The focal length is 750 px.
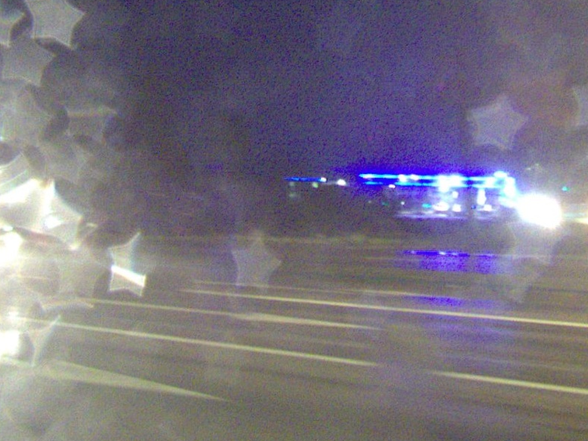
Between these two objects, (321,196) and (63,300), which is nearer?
(63,300)

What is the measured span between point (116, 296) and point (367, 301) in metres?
3.66

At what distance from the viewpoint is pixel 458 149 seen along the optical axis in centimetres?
3600

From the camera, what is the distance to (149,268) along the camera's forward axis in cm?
1612

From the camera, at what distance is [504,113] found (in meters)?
33.1

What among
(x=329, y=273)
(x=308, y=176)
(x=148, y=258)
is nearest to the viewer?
(x=329, y=273)

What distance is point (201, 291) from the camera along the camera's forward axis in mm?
11520

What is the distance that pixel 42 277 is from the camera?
13.6 metres

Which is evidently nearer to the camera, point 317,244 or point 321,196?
point 317,244

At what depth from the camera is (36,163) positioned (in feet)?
168

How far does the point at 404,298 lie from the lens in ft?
37.5

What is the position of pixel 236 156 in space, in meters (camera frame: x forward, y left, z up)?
(44.71, 3.47, 3.74)

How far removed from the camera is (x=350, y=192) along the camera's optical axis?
117ft

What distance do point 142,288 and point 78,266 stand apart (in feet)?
19.4

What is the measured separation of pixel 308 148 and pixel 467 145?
7.64 meters

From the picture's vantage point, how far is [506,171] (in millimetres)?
34913

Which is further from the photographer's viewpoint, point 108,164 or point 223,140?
point 108,164

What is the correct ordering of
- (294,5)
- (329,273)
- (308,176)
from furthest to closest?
(308,176) → (329,273) → (294,5)

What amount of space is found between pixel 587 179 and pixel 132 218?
23075mm

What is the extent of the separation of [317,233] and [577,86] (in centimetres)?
1692

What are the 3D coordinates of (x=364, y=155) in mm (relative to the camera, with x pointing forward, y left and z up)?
(67008, -6356, 5676)

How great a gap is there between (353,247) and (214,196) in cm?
847

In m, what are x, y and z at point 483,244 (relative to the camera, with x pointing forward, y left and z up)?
(30.17, -7.59, -0.93)
